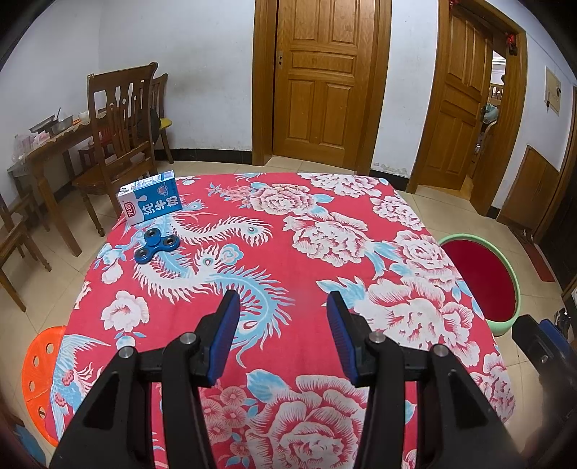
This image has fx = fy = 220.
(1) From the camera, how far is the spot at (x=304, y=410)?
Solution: Maybe 147mm.
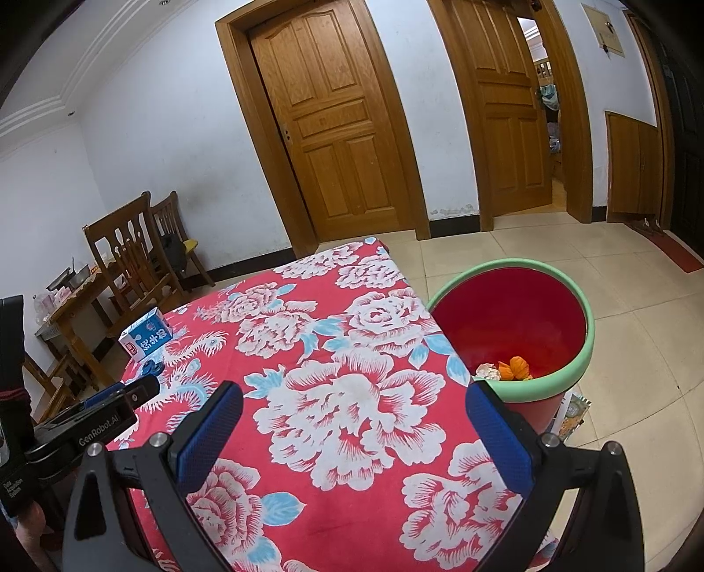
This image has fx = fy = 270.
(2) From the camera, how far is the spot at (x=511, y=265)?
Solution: Maybe 368mm.
